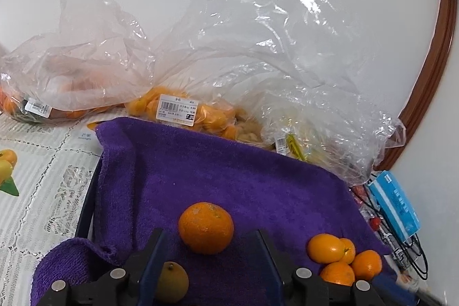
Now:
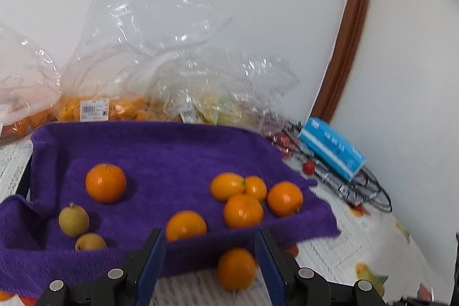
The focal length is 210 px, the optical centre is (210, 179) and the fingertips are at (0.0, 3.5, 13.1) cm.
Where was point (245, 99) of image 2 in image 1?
[348, 146]
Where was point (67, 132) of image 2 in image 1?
[144, 134]
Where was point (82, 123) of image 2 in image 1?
[165, 127]
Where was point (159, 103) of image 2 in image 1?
[254, 122]
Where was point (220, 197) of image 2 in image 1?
[320, 260]
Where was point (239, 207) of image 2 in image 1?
[339, 278]
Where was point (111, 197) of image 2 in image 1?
[213, 249]
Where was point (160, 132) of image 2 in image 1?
[255, 159]
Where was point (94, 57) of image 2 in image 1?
[211, 51]
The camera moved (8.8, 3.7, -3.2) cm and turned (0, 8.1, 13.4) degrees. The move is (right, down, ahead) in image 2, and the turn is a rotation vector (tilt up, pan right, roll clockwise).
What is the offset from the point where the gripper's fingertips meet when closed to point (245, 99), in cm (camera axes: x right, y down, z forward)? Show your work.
Same point in image 1: (348, 146)
Lens distortion: too large to triangulate
Estimated depth ≈ 32.5 cm
Right of the camera ≈ 5.8 cm
Down from the camera ≈ -13.2 cm
Offset = (right, down, depth) - fingertips = (5.8, -13.2, 32.5) - (0.0, 3.5, 13.1) = (5.8, -16.7, 19.4) cm
Between the fingers? no
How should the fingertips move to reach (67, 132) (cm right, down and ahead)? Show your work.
Same point in image 1: (144, 134)
Lens distortion: too large to triangulate
Estimated depth ≈ 22.9 cm
Right of the camera ≈ -19.2 cm
Down from the camera ≈ -6.3 cm
Offset = (right, down, depth) - fingertips = (-19.2, -6.3, 22.9) - (0.0, 3.5, 13.1) = (-19.2, -9.8, 9.8) cm
Between the fingers? no
